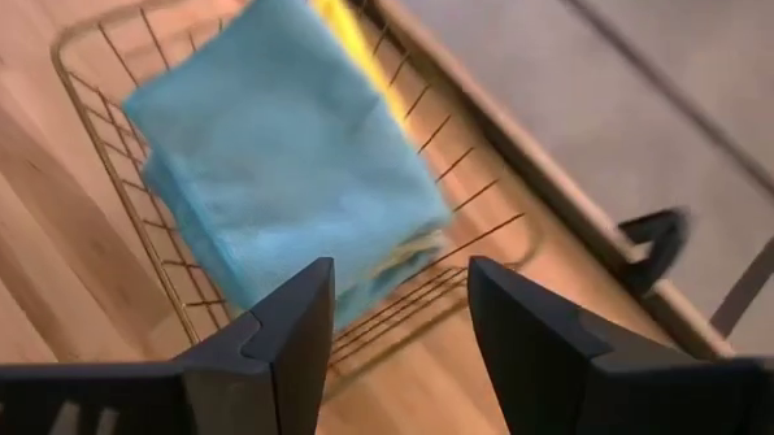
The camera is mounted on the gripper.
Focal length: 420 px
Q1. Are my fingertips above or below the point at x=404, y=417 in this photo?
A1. above

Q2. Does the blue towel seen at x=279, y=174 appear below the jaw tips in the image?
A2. no

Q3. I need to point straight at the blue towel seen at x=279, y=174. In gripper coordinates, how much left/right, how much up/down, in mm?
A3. left: 65 mm / down: 22 mm

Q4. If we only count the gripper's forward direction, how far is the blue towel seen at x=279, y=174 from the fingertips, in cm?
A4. about 16.2 cm

